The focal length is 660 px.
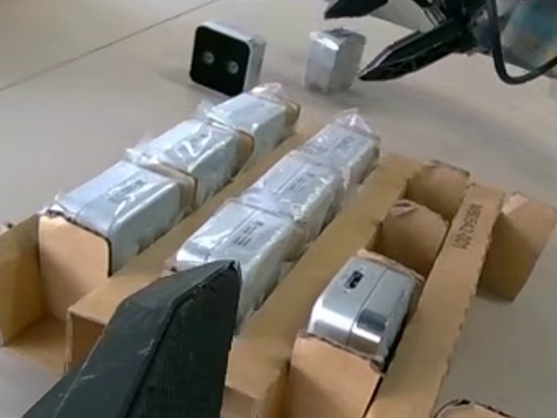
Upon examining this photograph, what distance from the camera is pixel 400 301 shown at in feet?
0.665

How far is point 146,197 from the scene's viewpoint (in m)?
0.231

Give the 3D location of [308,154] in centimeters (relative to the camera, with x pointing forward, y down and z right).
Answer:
(28.1, -2.3, 1.3)

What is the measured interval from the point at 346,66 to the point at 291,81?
4.0cm

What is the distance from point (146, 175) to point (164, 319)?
17.1 cm

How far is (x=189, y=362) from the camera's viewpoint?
8.0 cm

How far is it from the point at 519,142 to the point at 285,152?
24.3 cm

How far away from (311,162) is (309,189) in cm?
2.4

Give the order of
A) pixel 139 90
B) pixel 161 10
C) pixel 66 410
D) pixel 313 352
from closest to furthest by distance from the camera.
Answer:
1. pixel 66 410
2. pixel 313 352
3. pixel 139 90
4. pixel 161 10

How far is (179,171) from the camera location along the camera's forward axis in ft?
0.828

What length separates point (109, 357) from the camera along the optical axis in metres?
0.073

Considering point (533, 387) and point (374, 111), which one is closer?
point (533, 387)

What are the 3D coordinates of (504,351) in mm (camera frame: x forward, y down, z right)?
(263, 60, 96)

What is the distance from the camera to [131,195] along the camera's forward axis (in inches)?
8.99

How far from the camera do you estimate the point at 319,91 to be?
46.9 cm

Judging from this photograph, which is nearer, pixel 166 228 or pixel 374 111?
pixel 166 228

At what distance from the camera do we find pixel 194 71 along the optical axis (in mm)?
434

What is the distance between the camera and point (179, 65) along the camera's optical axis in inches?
17.88

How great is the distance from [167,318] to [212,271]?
0.82 inches

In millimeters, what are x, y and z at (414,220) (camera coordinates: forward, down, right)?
(263, 5, 56)

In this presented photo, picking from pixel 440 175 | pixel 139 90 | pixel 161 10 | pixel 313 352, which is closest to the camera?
pixel 313 352

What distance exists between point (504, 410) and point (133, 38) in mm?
361

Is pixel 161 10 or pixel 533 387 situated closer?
pixel 533 387
